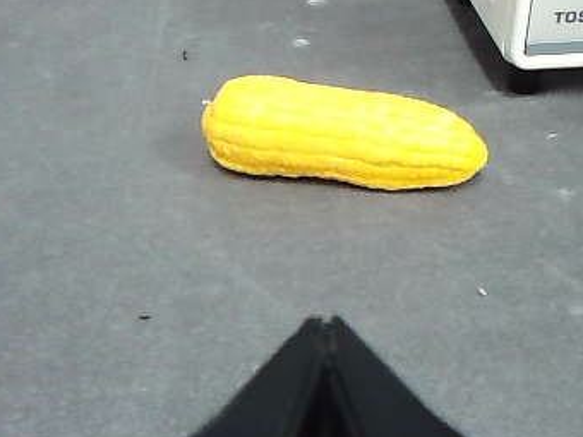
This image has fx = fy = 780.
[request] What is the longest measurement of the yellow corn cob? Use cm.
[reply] 13.4
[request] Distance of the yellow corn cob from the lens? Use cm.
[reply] 35.7
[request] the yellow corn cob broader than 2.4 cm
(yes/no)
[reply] Yes
